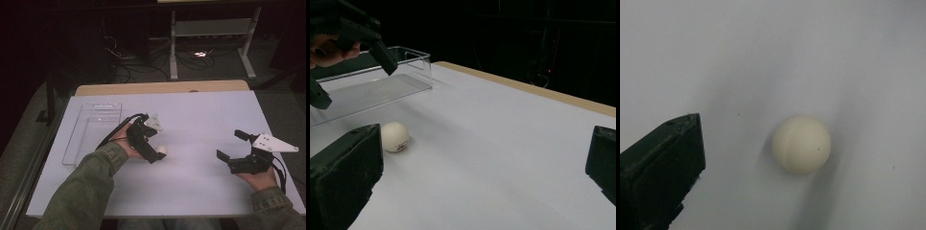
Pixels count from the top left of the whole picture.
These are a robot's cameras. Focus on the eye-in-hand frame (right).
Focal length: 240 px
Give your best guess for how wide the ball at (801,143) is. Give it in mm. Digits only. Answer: 38
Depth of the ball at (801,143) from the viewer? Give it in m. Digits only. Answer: 0.147
